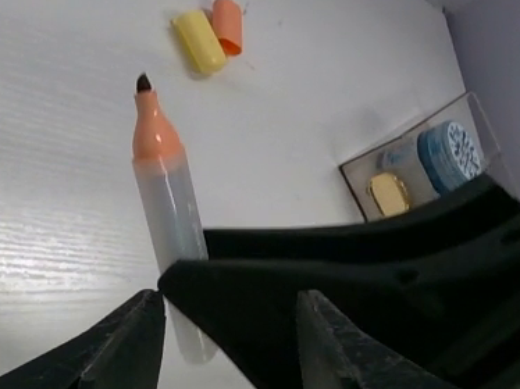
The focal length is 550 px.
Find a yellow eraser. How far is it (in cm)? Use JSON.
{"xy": [192, 24], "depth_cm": 35.6}
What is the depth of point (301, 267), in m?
0.176
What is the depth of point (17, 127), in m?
0.263
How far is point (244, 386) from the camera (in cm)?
31.8
